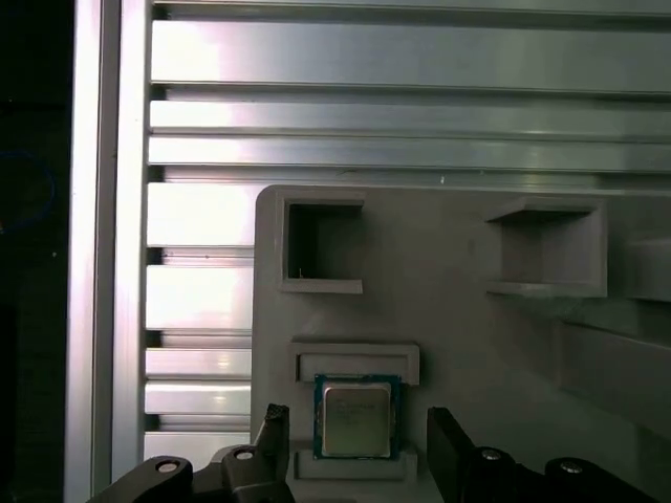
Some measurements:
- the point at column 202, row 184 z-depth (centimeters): 20.0
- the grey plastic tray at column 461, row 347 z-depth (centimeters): 19.4
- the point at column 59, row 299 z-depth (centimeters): 103.6
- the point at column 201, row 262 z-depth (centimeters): 20.1
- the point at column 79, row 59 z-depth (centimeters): 19.9
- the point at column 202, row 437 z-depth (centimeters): 19.7
